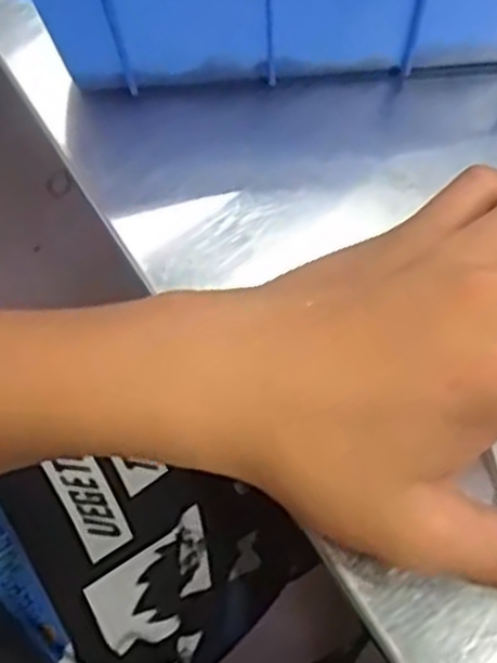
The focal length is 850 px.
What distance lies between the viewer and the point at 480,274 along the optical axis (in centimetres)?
25.8

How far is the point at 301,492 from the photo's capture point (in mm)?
255

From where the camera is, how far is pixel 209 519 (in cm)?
44.2

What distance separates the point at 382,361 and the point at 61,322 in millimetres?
111

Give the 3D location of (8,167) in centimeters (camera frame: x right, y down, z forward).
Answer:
(-32.0, -22.2, 114.8)

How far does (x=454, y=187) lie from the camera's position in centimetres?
29.2

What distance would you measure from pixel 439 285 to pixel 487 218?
3.7 centimetres

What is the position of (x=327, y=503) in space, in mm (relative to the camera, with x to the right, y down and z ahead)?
(23, 47, 252)

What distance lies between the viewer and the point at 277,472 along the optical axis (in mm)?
255

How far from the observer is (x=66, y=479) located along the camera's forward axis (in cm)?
42.1

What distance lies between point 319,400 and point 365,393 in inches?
0.51

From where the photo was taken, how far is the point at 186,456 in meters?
0.265

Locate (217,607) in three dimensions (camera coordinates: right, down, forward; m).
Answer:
(-0.014, 0.132, 0.454)

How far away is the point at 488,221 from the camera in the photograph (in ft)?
0.903

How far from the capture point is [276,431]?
0.250m
